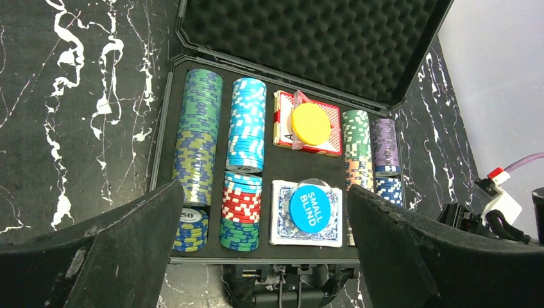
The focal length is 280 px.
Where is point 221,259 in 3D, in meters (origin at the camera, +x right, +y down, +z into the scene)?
(-0.042, 0.096, 0.257)

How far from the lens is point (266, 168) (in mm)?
300

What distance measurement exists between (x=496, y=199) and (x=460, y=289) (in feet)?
1.306

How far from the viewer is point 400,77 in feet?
1.363

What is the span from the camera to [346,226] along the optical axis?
0.330 m

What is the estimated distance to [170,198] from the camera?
13.3cm

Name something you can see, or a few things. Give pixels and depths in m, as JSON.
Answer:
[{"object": "yellow disc", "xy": [310, 124], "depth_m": 0.311}]

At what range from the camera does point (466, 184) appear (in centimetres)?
55.1

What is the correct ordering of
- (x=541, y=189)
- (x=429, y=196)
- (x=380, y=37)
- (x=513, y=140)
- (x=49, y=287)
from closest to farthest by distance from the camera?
(x=49, y=287) < (x=541, y=189) < (x=380, y=37) < (x=429, y=196) < (x=513, y=140)

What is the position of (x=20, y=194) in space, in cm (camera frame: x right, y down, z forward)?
(-22.1, 3.4, 24.5)

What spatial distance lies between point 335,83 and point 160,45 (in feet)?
0.762

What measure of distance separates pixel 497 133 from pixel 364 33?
17.34 inches

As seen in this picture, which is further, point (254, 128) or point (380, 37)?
point (380, 37)

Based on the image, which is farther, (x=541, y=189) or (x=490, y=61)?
(x=490, y=61)

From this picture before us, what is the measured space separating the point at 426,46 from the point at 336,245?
307mm

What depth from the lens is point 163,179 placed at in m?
0.254

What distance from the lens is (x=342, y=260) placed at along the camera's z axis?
31.5 centimetres

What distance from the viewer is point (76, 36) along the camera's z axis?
29.6cm
